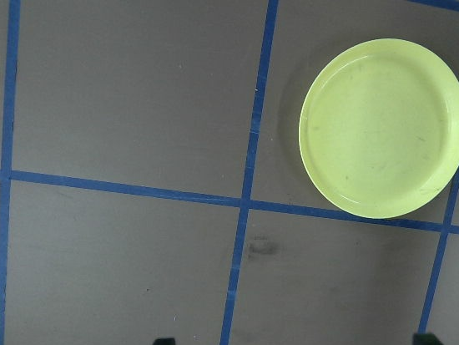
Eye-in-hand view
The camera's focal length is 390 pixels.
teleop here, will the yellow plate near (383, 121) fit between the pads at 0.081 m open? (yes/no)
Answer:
no
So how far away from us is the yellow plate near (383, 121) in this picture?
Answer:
I'd say 41.6 cm.
